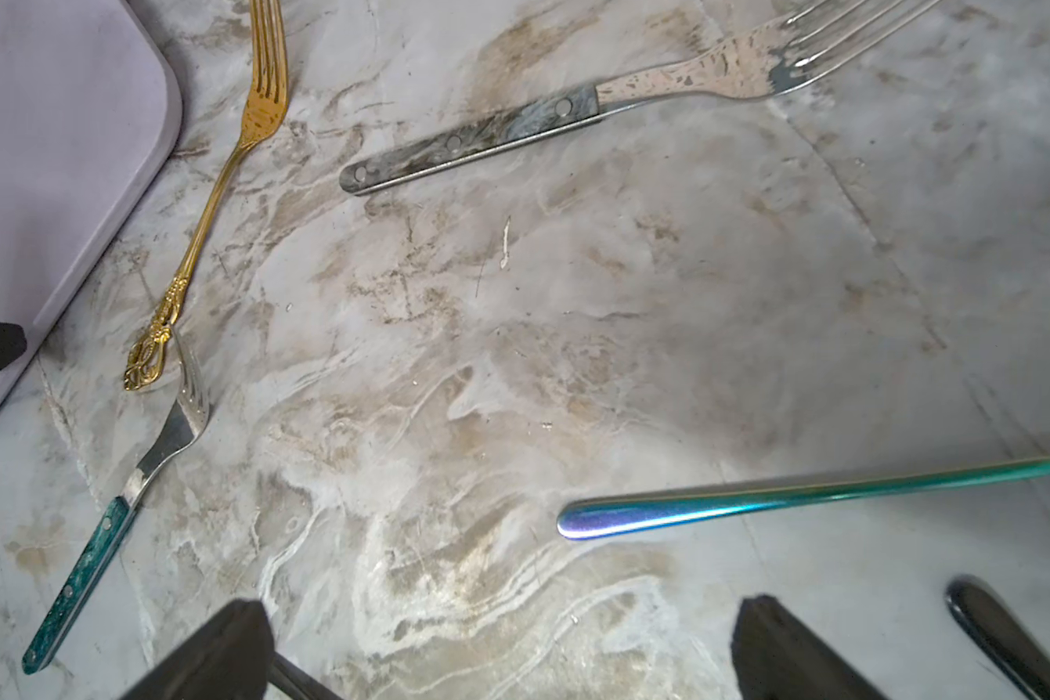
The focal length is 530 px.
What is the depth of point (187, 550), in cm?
25.6
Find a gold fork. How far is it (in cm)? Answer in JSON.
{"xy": [268, 36], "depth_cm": 26.0}
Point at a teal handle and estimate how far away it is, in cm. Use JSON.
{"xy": [101, 548], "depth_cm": 26.9}
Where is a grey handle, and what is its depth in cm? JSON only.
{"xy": [565, 110], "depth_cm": 19.8}
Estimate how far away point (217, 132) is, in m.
0.269
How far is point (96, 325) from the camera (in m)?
0.292
